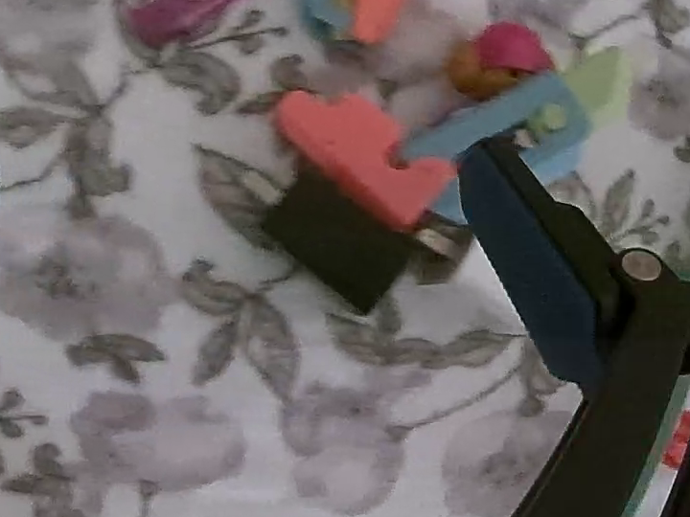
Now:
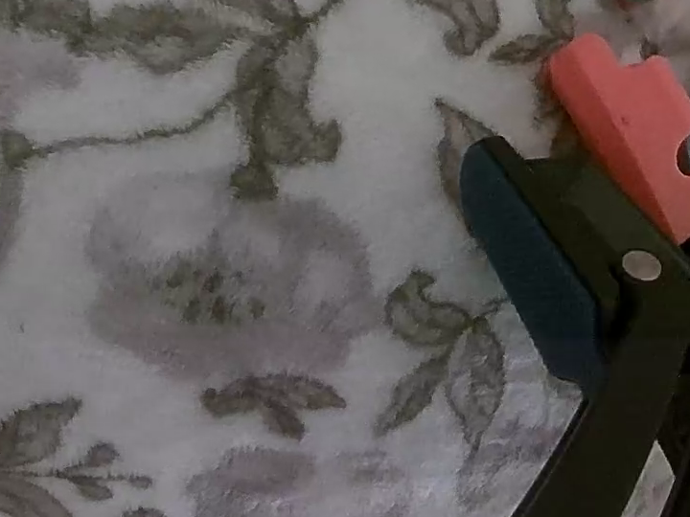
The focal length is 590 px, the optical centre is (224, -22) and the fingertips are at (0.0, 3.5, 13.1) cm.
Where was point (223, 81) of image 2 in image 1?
[56, 148]
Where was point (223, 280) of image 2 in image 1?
[70, 270]
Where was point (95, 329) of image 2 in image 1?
out of view
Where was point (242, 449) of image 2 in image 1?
[100, 391]
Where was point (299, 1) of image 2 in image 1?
[96, 95]
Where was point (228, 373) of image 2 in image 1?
[81, 332]
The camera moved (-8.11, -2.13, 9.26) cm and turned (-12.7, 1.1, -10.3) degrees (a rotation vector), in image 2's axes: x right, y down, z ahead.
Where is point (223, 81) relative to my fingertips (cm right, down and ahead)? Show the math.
Match in image 1: (56, 148)
Lens distortion: too large to triangulate
Depth ≈ 14.7 cm
Right of the camera = (x − centre x) × depth ÷ focal length = (223 − 224) × 14.7 ÷ 590 = 0.0 cm
Down from the camera = (y − centre y) × depth ÷ focal length = (81 − (-22)) × 14.7 ÷ 590 = 2.6 cm
From the fingertips = (right, down, depth) − fingertips = (0.0, 2.6, 14.7) − (0.0, 3.5, 13.1) = (0.0, -0.9, 1.6) cm
Is that point where the fingertips would close? no
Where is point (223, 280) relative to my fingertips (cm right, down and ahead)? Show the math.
Match in image 1: (70, 270)
Lens distortion: too large to triangulate
Depth ≈ 13.4 cm
Right of the camera ≈ 0.0 cm
Down from the camera ≈ 7.6 cm
From the fingertips = (right, down, depth) − fingertips = (0.0, 7.6, 13.4) − (0.0, 3.5, 13.1) = (0.0, 4.1, 0.3) cm
Is that point where the fingertips would close? no
